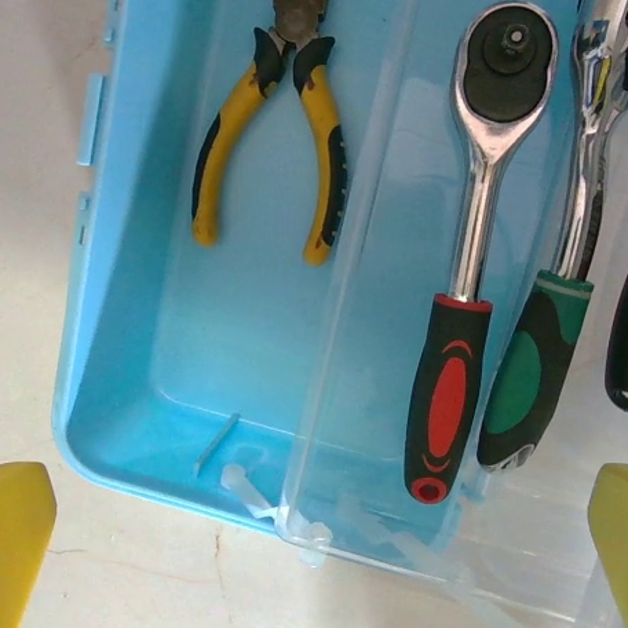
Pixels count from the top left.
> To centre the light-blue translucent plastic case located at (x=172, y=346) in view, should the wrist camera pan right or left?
left
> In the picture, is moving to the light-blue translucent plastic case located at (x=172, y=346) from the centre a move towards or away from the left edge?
towards
